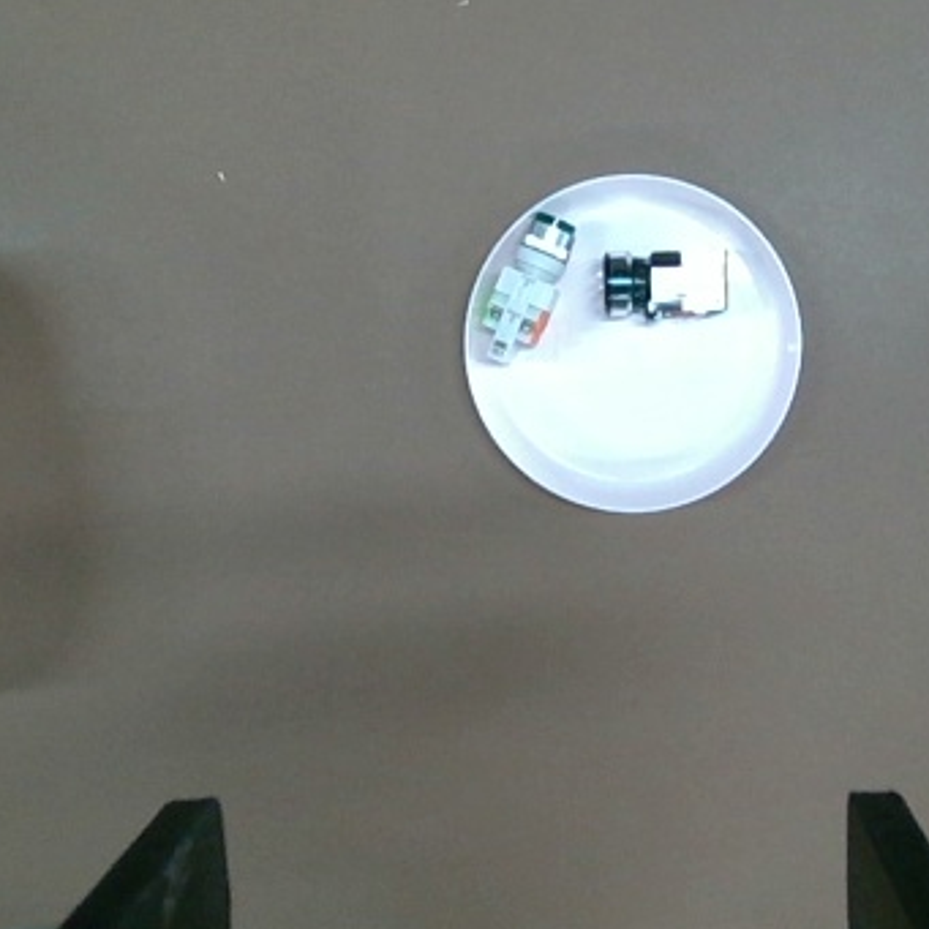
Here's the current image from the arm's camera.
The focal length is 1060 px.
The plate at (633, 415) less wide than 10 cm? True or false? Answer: False
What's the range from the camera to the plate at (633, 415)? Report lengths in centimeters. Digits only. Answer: 59.5
